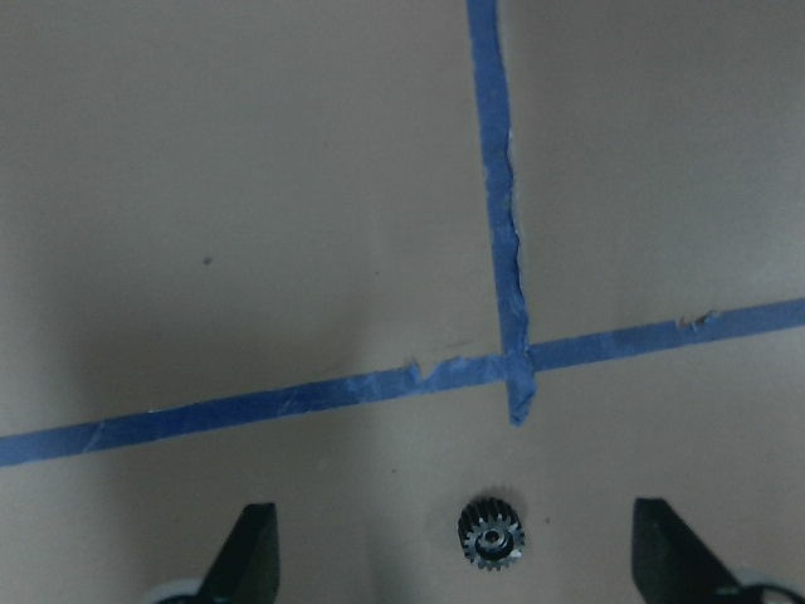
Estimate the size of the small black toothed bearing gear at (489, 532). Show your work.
True size ~ 2.4 cm
Opposite edges: (478, 498), (501, 566)
Size in pixels = sqrt((501 - 478)**2 + (566 - 498)**2) = 72 px
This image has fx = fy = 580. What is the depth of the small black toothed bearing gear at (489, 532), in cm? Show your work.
Depth = focal length * true size / size in pixels = 580 * 2.4 / 72 = 19.3 cm
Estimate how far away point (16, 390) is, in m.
0.18
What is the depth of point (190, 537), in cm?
19.8
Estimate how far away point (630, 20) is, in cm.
17.2
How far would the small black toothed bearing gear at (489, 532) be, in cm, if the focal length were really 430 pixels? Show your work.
Depth = focal length * true size / size in pixels = 430 * 2.4 / 72 = 14.3 cm
